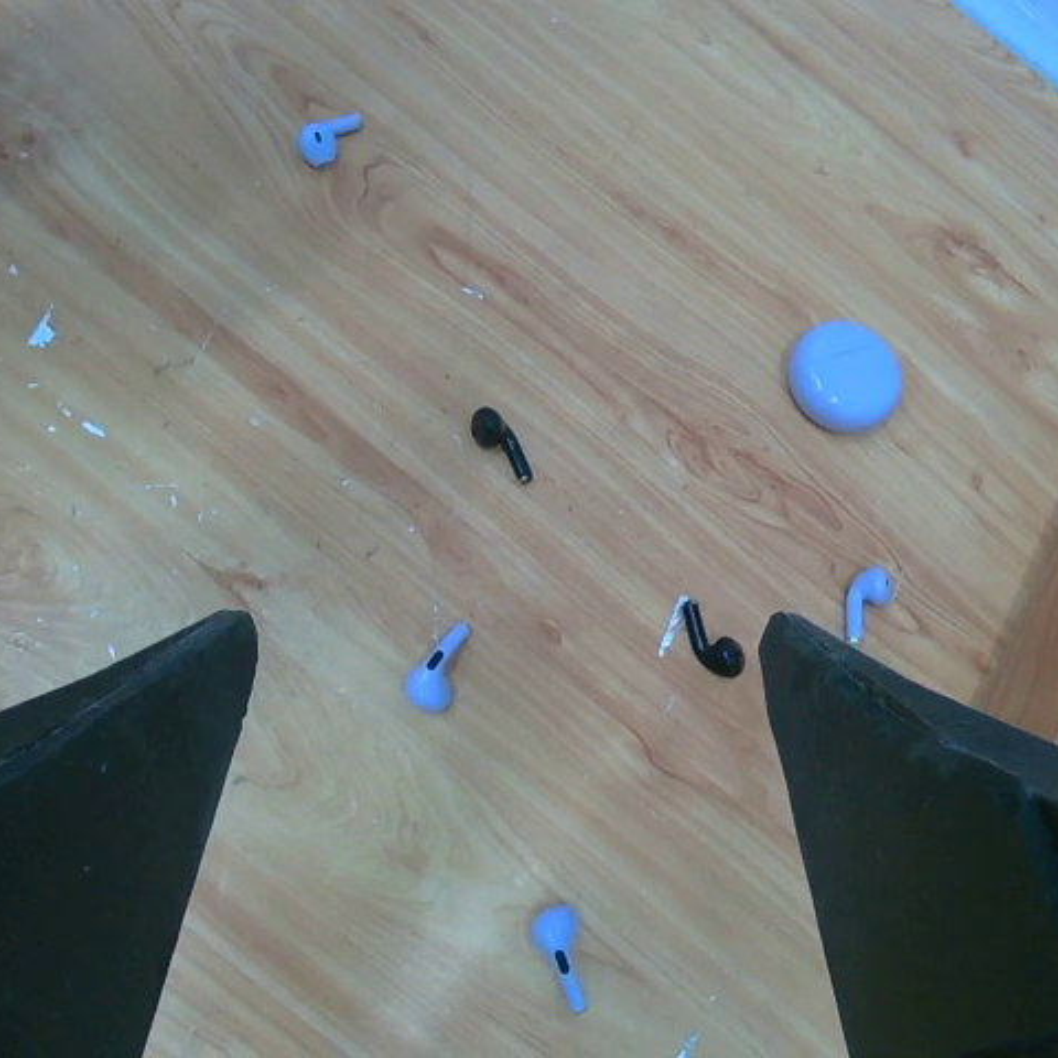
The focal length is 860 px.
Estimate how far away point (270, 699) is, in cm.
28.4
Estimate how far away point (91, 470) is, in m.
0.29
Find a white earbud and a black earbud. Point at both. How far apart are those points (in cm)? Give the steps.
White earbud: pixel (873, 589), depth ≈ 34.1 cm
Black earbud: pixel (721, 655), depth ≈ 31.9 cm
Offset in the image plane ≈ 6.9 cm
Depth offset = 34.1 - 31.9 = 2.2 cm
Straight-line distance = √(offset in the image plane² + depth offset²) = √(6.9² + 2.2²) = 7.2 cm
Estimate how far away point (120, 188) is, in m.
0.33
